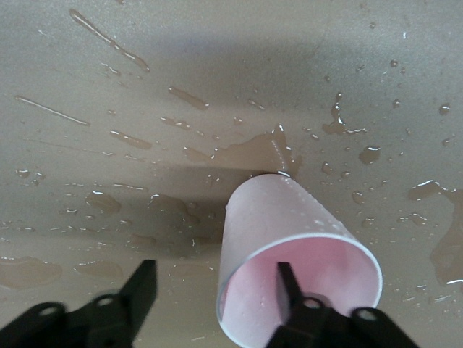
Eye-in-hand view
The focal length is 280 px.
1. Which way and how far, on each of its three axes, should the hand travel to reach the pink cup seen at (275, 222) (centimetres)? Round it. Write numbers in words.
right three centimetres, up five centimetres and back four centimetres
